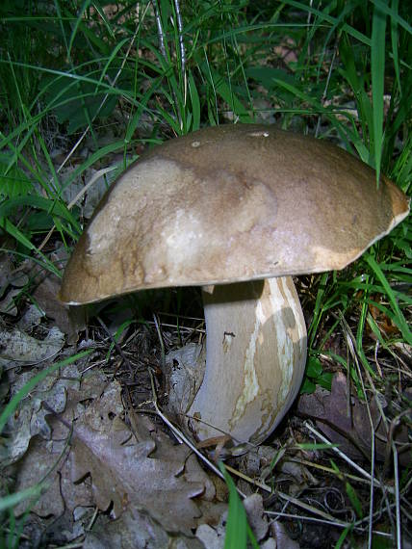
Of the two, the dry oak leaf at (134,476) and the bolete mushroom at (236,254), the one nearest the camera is the bolete mushroom.
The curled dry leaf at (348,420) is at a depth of 29.2 cm.
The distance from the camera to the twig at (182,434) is 28.0 cm.
